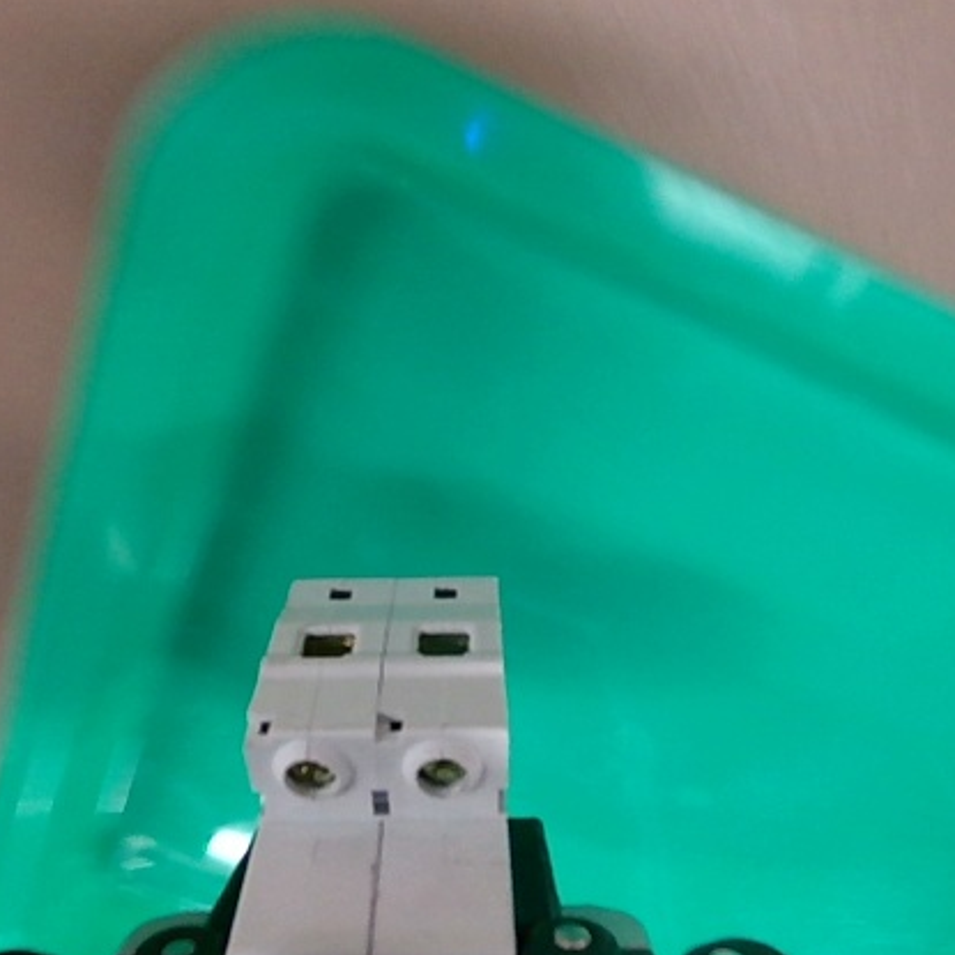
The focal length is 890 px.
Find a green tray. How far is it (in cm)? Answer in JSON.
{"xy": [836, 560], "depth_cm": 19.5}
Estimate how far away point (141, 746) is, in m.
0.236
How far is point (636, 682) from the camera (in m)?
0.215
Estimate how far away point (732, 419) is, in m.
0.182
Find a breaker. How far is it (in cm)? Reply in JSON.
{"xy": [371, 951], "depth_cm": 11.2}
